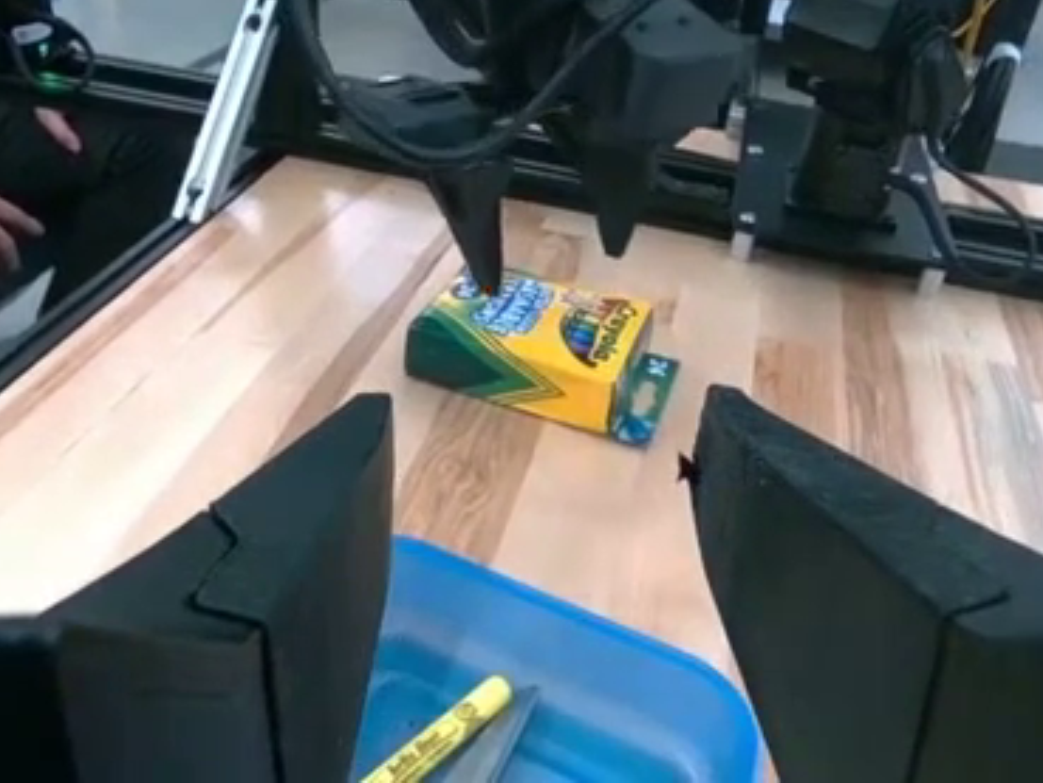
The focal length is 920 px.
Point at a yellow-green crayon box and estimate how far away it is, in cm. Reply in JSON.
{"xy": [538, 346], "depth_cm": 40.5}
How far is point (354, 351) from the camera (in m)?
0.446
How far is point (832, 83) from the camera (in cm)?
49.8
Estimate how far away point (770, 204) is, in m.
0.555
